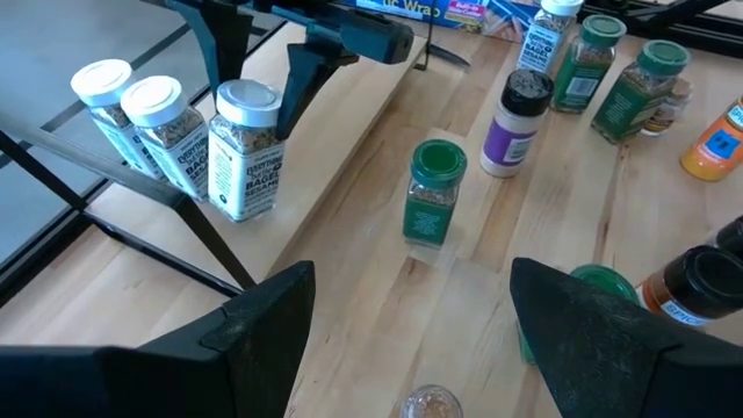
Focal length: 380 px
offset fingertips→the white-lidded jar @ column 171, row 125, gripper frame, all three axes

The move that takes the tool tip to the white-lidded jar @ column 171, row 125, in its own frame, is 16.8 cm to the left, 2.0 cm up and 19.7 cm forward.

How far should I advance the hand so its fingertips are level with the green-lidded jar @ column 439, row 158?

The approach-axis offset between the TCP and the green-lidded jar @ column 439, row 158 is 20.2 cm.

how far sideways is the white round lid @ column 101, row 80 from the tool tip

The lateral offset of the white round lid @ column 101, row 80 from the gripper fingertips is 22.6 cm to the left.

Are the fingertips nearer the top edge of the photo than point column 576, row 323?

Yes.

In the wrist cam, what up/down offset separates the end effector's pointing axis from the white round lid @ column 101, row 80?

On the wrist cam picture, the white round lid @ column 101, row 80 is away from where the fingers aim, vertically, by 5.3 cm up.

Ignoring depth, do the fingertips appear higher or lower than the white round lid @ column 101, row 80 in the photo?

In the photo, the fingertips appear lower than the white round lid @ column 101, row 80.

